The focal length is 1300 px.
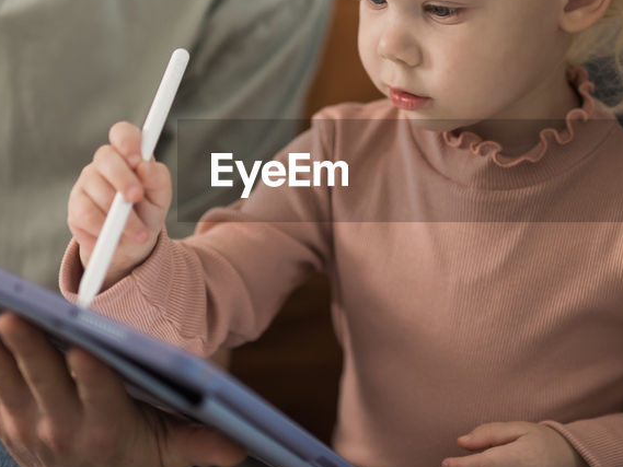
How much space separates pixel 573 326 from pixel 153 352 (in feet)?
1.38

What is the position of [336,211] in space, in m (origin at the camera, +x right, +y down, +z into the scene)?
(0.02, -0.02, 1.07)

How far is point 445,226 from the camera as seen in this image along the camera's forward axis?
1023 millimetres

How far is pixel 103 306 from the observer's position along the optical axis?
0.92 m

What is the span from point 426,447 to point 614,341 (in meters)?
0.17

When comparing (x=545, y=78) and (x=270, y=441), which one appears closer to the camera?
(x=270, y=441)

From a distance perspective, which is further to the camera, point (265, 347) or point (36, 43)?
point (265, 347)

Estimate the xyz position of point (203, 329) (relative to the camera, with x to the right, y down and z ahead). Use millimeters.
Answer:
(-80, 71, 978)

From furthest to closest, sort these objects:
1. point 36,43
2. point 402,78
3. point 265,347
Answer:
1. point 265,347
2. point 36,43
3. point 402,78

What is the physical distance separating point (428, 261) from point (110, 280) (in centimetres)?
25

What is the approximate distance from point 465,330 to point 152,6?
44 cm

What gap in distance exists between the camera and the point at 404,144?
106 centimetres

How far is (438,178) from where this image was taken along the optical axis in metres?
1.03

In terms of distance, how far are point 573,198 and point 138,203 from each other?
338 mm

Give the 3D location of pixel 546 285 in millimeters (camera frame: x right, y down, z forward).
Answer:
(182, 41, 998)

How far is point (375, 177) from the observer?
3.49ft

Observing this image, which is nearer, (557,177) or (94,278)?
(94,278)

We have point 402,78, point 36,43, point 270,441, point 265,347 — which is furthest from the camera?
point 265,347

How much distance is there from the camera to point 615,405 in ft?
3.37

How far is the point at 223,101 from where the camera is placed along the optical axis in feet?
4.08

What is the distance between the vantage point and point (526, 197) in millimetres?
1005

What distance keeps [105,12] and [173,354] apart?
22.8 inches

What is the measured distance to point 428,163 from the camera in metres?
1.04
